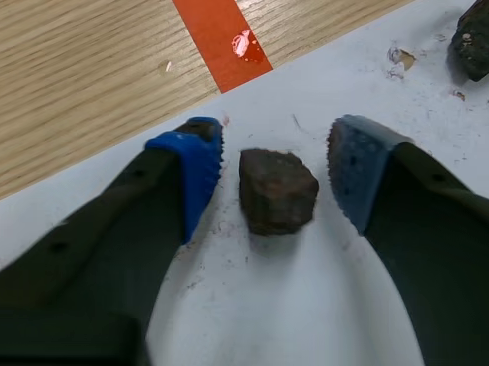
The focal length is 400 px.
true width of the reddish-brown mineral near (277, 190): 1.0 inches.
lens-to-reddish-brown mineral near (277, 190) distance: 4.8 inches.
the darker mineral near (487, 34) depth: 4.9 inches.
